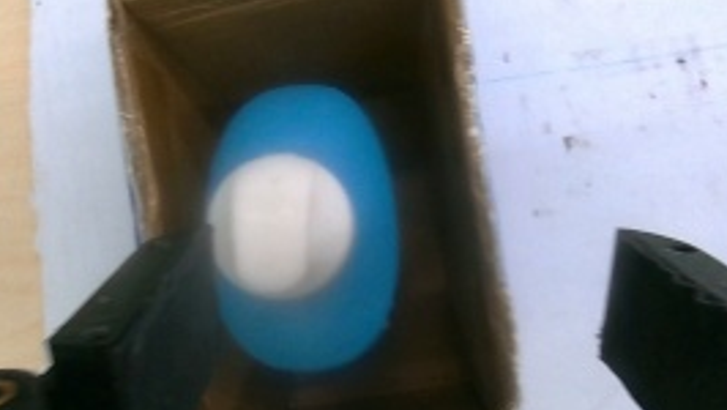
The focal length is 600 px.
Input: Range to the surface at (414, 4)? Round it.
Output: approximately 21 cm
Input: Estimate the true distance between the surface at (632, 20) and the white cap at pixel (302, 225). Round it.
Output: approximately 28 cm
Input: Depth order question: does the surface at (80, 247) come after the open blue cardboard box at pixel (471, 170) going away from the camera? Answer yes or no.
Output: yes
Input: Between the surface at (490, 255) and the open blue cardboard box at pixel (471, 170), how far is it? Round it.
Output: approximately 2 cm
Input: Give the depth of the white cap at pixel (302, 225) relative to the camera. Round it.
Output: approximately 12 cm
